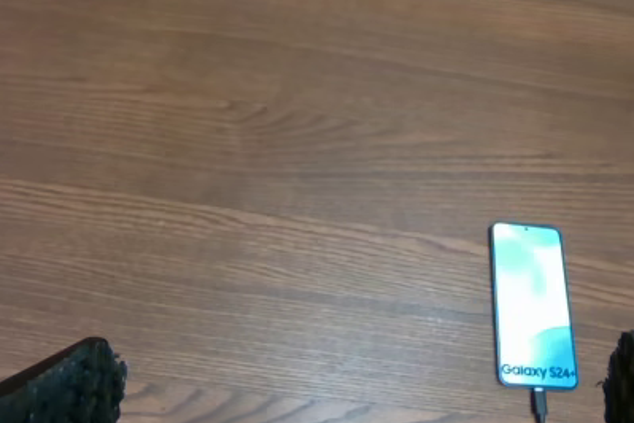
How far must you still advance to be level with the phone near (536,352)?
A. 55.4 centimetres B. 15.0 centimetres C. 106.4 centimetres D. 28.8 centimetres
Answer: D.
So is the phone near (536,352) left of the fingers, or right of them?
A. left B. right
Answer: B.
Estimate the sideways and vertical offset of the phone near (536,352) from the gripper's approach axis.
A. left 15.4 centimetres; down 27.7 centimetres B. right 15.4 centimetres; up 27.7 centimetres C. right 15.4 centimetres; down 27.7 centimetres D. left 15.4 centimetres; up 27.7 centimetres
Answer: C.
